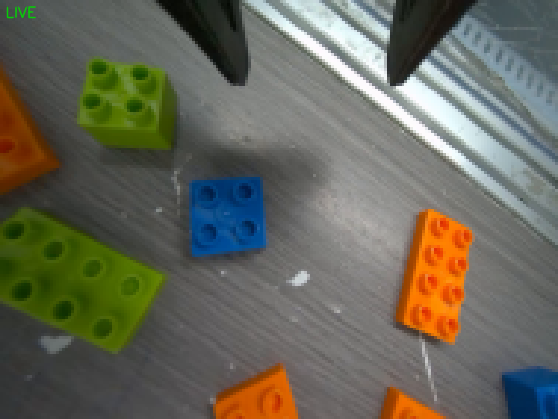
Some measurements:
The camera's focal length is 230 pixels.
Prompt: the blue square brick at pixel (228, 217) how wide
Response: 3.1 cm.

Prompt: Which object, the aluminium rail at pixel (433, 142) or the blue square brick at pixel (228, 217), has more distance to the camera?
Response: The aluminium rail.

